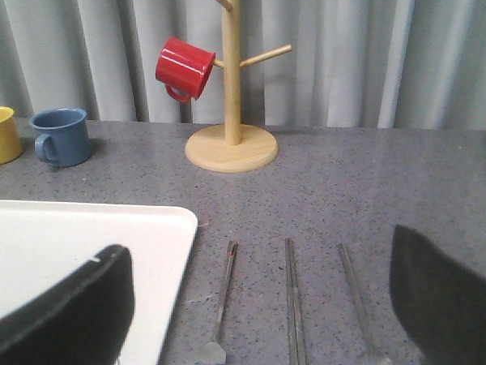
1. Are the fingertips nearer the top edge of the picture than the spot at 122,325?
Yes
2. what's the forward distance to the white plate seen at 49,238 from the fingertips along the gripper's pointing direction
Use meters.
0.294 meters
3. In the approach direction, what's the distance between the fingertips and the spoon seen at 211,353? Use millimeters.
155 millimeters
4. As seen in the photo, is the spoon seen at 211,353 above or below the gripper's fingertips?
Below
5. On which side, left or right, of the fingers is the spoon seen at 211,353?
Left
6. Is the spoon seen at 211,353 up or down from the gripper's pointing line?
Down
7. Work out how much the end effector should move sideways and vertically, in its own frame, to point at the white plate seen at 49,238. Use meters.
Left by 0.238 meters / down by 0.170 meters
